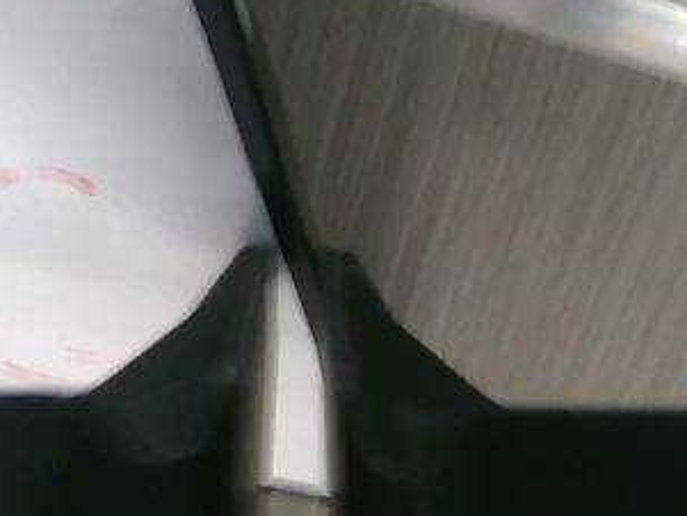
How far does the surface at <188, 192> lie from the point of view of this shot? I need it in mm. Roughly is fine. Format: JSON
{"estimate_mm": 141}
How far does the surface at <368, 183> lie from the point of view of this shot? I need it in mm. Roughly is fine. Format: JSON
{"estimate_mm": 265}
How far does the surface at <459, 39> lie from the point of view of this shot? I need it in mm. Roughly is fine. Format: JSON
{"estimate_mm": 240}
